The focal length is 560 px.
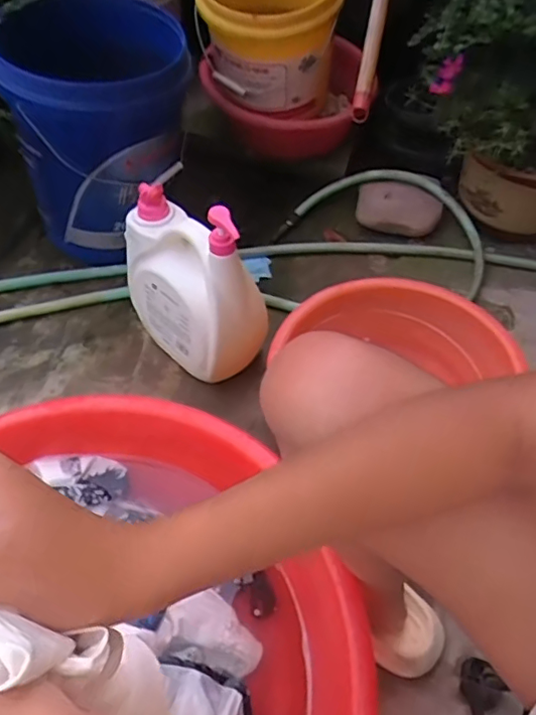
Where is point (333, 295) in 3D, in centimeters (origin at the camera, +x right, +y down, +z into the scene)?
(10.3, -9.7, 88.5)

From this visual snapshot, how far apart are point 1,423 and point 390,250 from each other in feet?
2.48

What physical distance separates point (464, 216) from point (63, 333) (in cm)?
77.9

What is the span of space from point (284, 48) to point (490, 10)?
35.4cm

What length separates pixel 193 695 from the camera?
56.9 cm

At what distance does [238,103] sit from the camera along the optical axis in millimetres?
1125

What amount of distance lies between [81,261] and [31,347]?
0.21 m

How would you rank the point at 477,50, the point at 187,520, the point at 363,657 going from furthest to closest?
the point at 477,50 → the point at 363,657 → the point at 187,520

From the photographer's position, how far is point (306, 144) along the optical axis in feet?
3.94

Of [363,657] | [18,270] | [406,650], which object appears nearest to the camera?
[363,657]

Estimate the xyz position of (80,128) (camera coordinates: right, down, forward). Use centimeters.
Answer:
(-29.4, -35.8, 88.2)

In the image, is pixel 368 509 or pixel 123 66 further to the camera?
pixel 123 66

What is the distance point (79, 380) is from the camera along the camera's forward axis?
3.088 ft

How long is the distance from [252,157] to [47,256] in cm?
50.8

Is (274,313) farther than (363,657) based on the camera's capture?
Yes

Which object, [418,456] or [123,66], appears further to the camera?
[123,66]

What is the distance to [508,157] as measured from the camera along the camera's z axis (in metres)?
0.93

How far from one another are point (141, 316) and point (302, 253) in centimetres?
33.6

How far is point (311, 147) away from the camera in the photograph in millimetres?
1178

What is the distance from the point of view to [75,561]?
212mm

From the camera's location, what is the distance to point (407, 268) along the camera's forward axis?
3.587ft

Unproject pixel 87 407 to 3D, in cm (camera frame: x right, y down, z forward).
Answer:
(-22.1, 6.1, 68.9)

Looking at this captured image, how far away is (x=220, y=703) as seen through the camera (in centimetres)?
57.4
